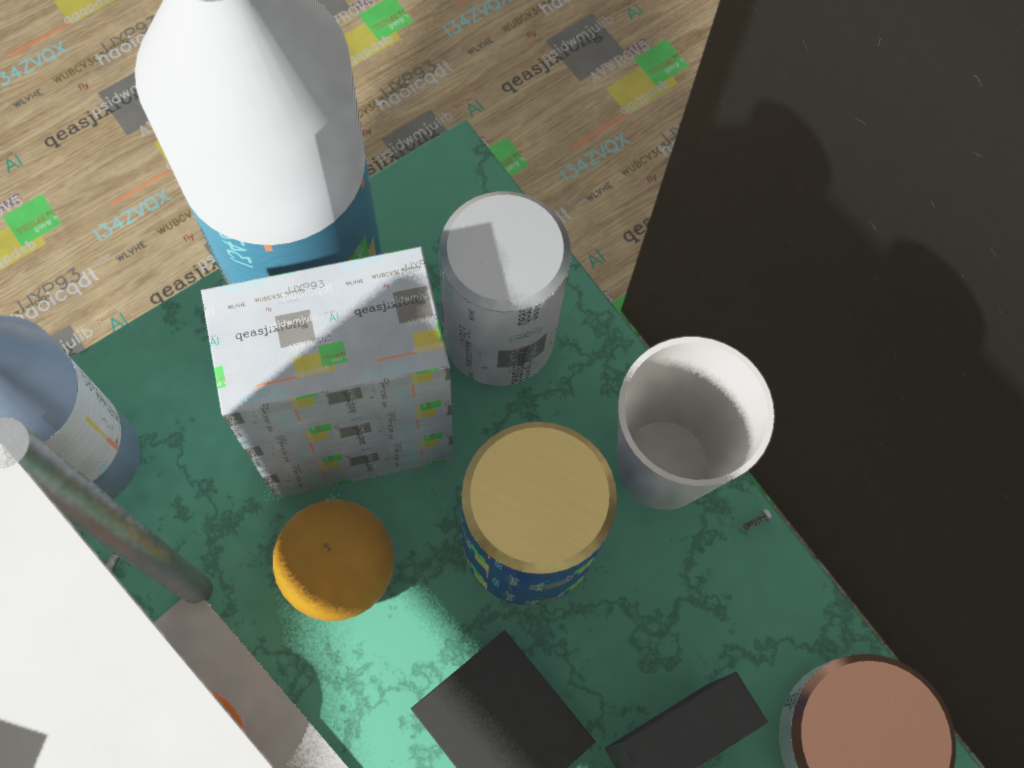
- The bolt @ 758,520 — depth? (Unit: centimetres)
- Approximately 67.0cm
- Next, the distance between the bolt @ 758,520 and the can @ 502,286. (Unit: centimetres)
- Approximately 20.9cm
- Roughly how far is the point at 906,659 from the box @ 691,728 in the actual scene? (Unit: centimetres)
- Approximately 81.6cm
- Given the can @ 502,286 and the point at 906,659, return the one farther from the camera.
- The point at 906,659
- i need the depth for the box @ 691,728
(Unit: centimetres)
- Approximately 56.4cm
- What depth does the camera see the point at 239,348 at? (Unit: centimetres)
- Approximately 53.0cm
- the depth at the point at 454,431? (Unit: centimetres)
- Approximately 68.7cm
